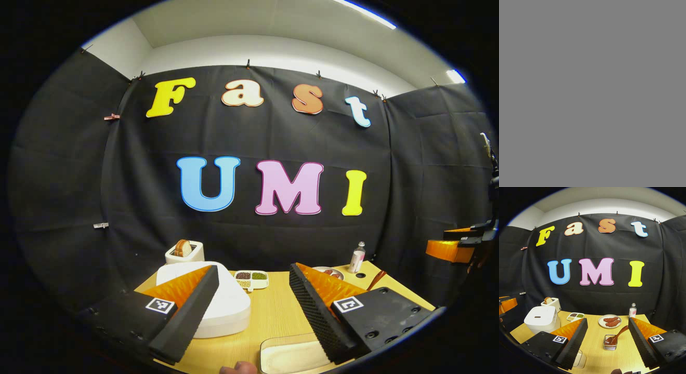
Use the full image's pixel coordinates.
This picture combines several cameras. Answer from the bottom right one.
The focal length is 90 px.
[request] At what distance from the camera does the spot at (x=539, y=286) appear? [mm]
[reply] 878
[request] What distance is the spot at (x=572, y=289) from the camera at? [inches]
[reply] 35.0
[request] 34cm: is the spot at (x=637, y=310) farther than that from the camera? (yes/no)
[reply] Yes
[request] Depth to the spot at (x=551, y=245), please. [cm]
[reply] 83.9
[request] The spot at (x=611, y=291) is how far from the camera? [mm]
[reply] 816
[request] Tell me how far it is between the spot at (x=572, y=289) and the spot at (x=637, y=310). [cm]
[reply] 78.0
